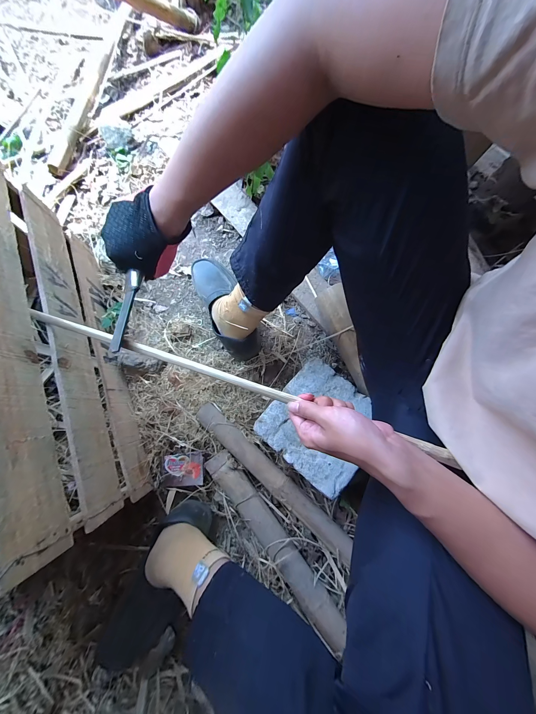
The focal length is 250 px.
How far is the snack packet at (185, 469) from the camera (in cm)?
53.5
